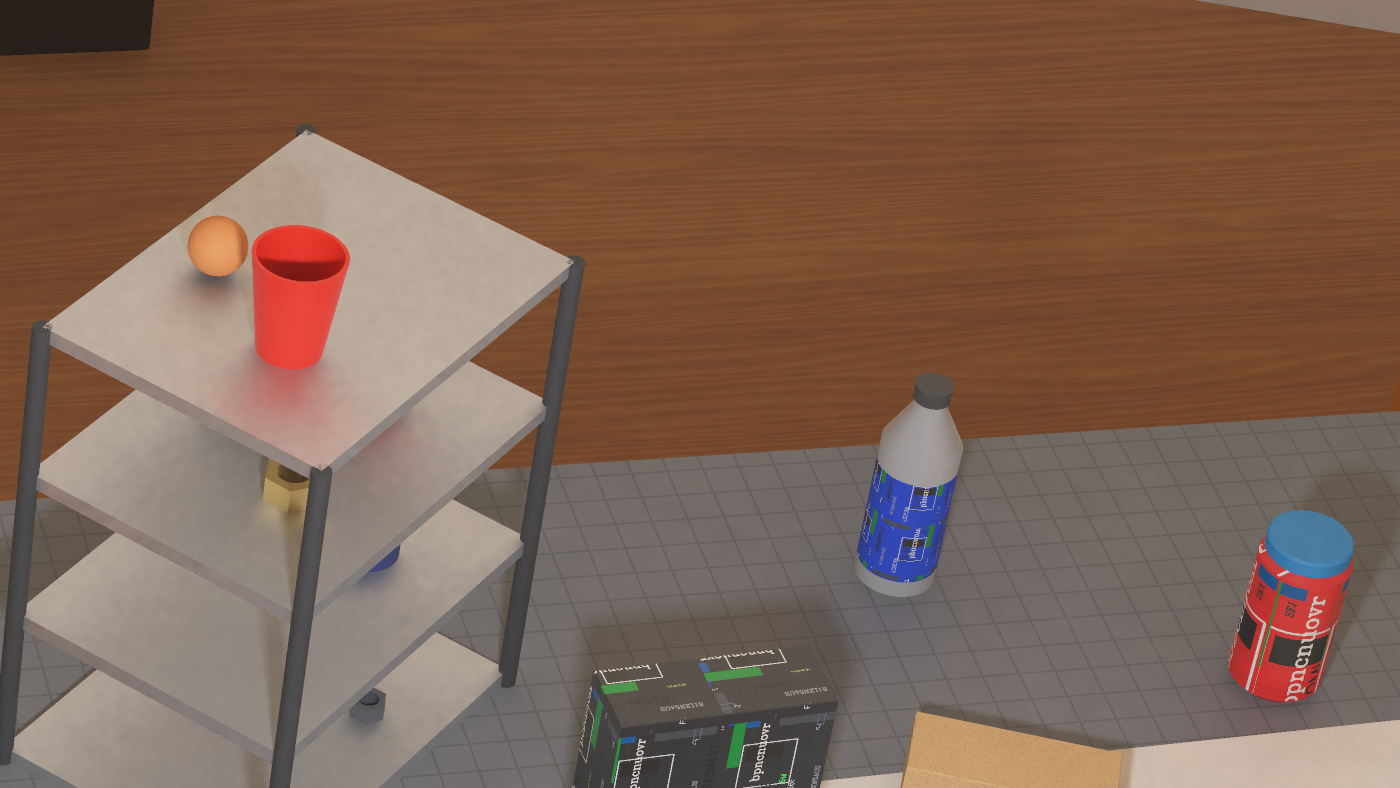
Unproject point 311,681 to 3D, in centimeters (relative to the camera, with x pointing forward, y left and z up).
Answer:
(392.2, 27.9, -20.7)

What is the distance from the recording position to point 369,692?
4.102 meters

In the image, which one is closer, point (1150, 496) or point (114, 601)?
point (114, 601)

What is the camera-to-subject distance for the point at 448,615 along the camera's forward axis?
13.160 ft

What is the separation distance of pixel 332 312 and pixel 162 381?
126 millimetres

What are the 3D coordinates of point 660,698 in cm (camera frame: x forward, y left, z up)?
(386.6, 2.8, -21.6)

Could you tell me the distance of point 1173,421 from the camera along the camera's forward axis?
19.416 feet

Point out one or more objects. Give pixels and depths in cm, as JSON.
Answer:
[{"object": "bottle", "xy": [911, 493], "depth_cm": 425.9}, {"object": "nut", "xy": [369, 711], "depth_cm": 408.4}]

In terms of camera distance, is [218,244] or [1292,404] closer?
[218,244]

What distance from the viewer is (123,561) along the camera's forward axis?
157.36 inches

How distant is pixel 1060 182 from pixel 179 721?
237.5 centimetres

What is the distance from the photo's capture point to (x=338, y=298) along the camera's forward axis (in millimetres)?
3762

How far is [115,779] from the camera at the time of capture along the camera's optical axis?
4.003 m

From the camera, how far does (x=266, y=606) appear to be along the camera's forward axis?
12.436ft

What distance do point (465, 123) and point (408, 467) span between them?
2272 mm

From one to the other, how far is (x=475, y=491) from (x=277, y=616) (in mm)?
576

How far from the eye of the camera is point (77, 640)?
154.34 inches

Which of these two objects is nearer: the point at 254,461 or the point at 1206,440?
the point at 254,461
